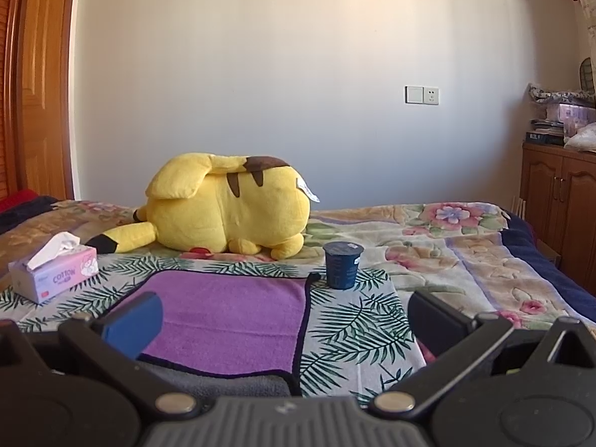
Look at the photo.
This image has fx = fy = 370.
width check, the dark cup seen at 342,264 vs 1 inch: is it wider yep
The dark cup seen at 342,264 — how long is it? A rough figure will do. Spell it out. three inches
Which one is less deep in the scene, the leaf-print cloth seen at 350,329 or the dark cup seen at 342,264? the leaf-print cloth
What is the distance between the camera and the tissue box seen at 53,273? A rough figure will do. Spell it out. twenty-one inches
